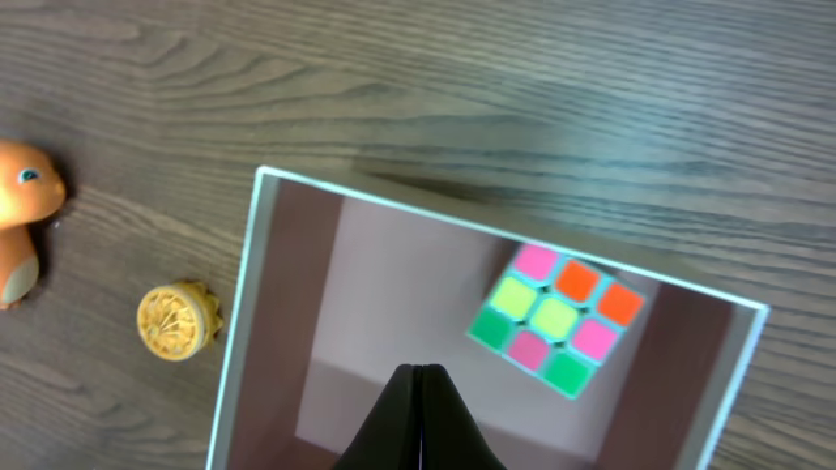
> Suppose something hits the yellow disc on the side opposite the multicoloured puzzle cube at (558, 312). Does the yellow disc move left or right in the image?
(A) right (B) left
A
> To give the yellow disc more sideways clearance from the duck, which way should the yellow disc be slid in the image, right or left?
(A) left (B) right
B
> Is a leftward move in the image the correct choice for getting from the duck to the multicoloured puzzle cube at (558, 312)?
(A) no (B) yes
A
